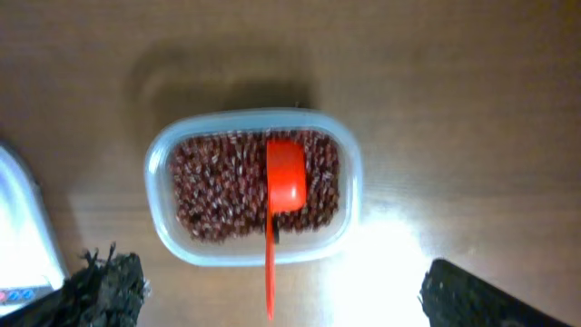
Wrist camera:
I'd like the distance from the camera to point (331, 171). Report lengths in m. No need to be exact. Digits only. 0.24
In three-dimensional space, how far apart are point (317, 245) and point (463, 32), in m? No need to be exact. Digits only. 0.23
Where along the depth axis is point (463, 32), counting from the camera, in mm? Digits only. 263
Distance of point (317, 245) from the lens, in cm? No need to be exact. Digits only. 24
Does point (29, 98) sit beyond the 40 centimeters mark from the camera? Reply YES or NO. NO
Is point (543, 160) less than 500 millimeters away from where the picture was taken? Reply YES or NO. YES
